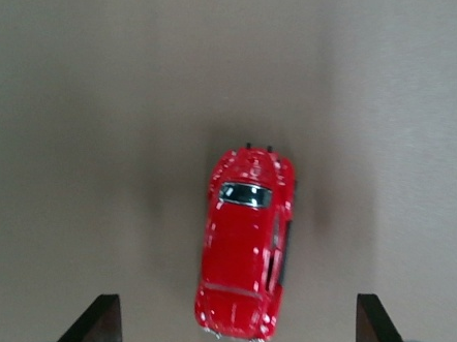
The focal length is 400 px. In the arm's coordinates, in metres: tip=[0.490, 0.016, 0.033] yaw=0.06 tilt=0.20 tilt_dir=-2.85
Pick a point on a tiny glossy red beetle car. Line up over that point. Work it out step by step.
Tiny glossy red beetle car: pixel (253, 182)
Going straight down, the gripper lands at: (239, 302)
Gap right in the picture ≈ 0.006 m
Gap up in the picture ≈ 0.051 m
Picture right, in the arm's axes = (cos(yaw), sin(yaw)) = (cos(0.06), sin(0.06)) = (0.998, 0.060)
Picture up, in the arm's axes = (-sin(yaw), cos(yaw)) = (-0.060, 0.998)
Move = gap right × picture right + gap up × picture up = 0.006 × (0.998, 0.060) + 0.051 × (-0.060, 0.998) = (0.003, 0.051) m
Target = tip + move = (0.490, 0.016) + (0.003, 0.051) = (0.493, 0.067) m
Length of the move = √(0.003² + 0.051²) = 0.051 m
Lined up to begin with (within 0.02 m)? 0.051 ≥ 0.02, so no
